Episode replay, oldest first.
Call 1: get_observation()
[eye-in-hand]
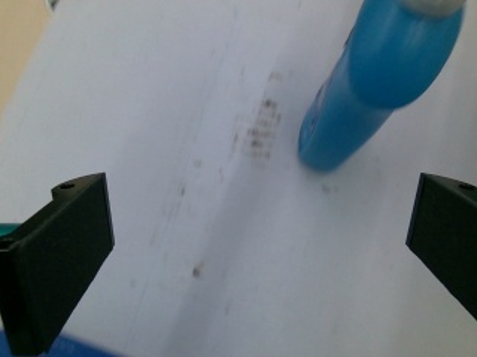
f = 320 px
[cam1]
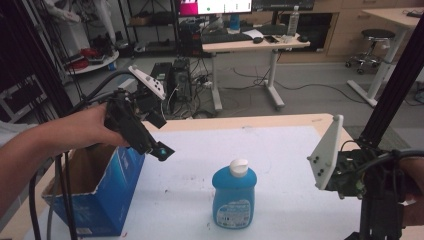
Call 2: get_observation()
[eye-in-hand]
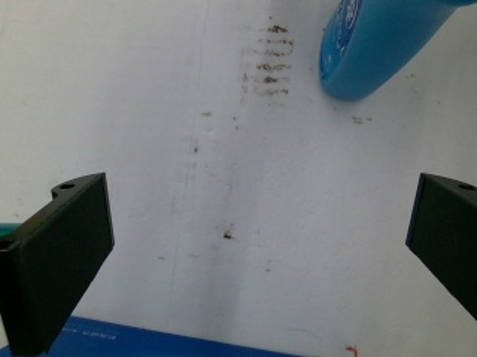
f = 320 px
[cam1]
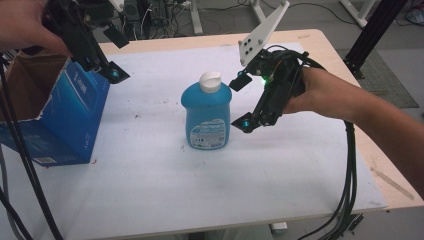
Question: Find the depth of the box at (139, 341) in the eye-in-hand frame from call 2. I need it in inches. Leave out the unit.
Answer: 9.5

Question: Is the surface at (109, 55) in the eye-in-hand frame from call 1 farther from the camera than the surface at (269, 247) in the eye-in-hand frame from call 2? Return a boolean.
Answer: true

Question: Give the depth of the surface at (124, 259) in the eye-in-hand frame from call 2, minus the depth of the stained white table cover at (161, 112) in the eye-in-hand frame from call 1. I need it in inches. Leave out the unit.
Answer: -2.6

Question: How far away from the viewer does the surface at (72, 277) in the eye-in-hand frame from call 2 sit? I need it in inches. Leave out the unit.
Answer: 3.1

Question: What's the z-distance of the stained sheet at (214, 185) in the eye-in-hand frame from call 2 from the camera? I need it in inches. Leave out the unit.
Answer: 10.5

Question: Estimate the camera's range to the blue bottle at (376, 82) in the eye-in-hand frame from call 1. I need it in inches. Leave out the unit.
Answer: 6.7

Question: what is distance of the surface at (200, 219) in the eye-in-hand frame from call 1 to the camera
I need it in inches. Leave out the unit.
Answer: 11.9

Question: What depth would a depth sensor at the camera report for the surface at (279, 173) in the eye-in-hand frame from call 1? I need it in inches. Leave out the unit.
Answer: 12.3

